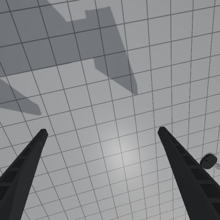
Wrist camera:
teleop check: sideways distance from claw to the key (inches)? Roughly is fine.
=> 7 inches to the right
